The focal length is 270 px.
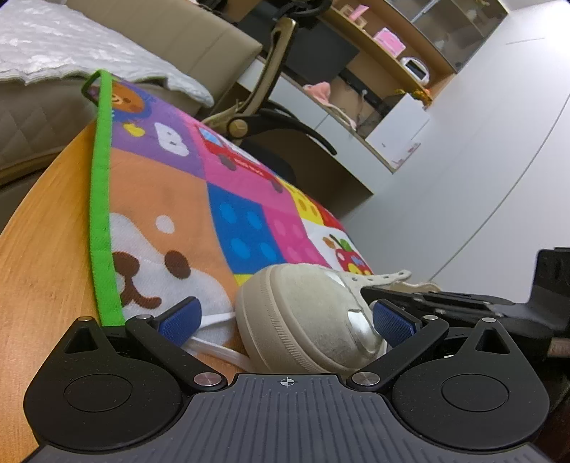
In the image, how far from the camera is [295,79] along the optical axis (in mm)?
1439

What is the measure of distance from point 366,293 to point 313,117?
121.0cm

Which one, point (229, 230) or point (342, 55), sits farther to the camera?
point (342, 55)

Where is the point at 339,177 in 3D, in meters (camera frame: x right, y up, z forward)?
(0.354, 0.353, 1.728)

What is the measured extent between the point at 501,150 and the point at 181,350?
1.04 meters

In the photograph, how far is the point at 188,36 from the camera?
0.98 m

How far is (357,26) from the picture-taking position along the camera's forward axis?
1248 mm

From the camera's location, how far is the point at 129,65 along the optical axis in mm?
516

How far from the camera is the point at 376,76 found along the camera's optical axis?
1.55m

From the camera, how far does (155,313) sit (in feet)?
0.44

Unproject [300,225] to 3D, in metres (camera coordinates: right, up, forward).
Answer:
(0.024, 0.009, 0.399)

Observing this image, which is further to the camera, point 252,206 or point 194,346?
point 252,206

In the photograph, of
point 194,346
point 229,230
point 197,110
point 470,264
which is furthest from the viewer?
point 197,110

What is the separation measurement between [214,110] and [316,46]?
2.683ft

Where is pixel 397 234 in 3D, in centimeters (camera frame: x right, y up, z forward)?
(43.7, -0.9, 98.3)

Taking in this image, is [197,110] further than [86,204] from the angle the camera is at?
Yes

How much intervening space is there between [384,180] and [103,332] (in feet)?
4.62

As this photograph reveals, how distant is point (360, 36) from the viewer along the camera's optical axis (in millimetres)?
1311

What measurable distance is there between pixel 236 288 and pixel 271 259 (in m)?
0.08

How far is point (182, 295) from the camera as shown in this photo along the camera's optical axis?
0.522 feet

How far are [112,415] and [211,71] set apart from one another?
132.9 cm

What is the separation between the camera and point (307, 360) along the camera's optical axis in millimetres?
128

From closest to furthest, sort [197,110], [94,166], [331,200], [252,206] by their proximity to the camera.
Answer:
[94,166] → [252,206] → [197,110] → [331,200]
